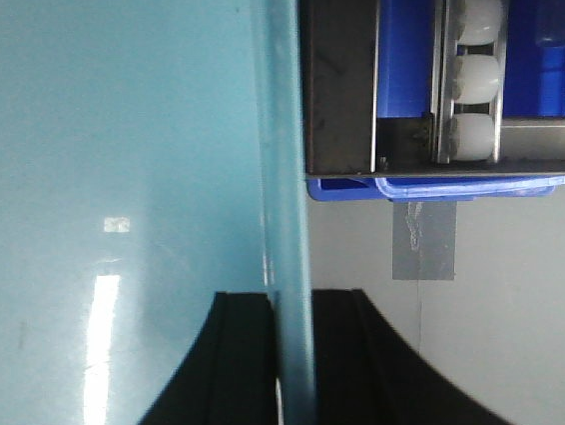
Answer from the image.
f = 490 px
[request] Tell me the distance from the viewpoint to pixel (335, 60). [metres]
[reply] 0.242 meters
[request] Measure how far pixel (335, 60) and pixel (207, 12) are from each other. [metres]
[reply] 0.083 meters
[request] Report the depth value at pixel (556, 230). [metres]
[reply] 1.030 meters
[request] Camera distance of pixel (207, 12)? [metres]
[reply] 0.180 meters
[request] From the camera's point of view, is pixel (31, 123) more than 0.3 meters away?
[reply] no
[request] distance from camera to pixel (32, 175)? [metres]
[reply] 0.168 meters
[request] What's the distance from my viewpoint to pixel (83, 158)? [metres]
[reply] 0.168 meters
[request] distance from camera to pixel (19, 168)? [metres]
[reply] 0.168 meters
